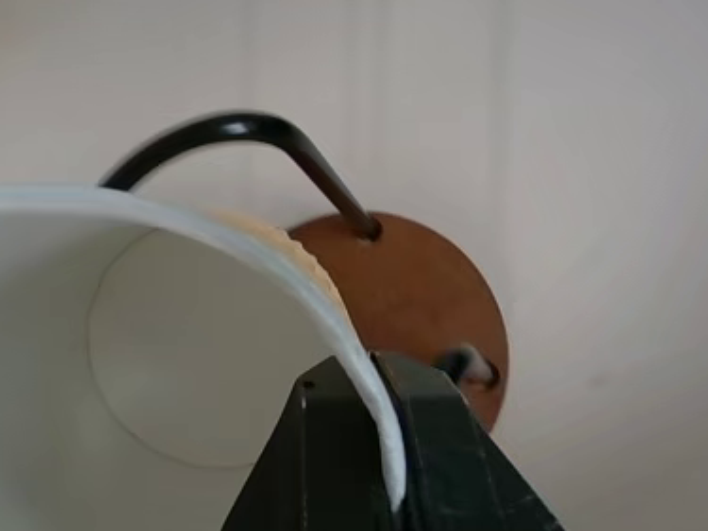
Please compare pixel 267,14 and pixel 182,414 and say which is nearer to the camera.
pixel 182,414
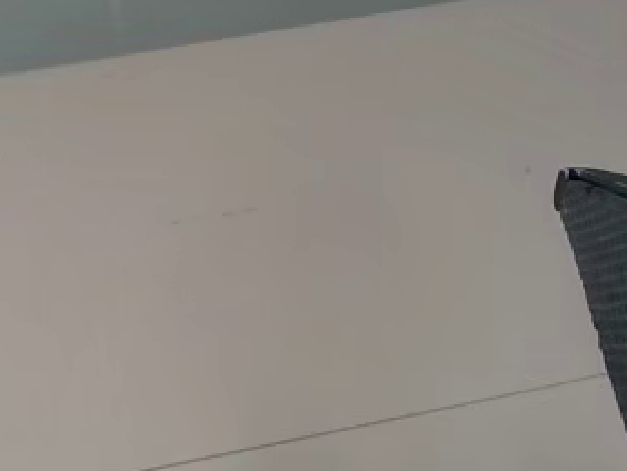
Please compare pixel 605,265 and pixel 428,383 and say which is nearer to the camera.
pixel 605,265
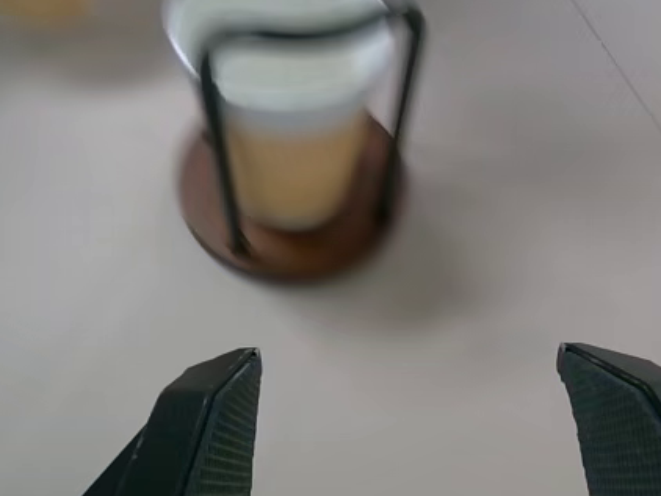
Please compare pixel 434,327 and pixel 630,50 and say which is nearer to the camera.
pixel 434,327
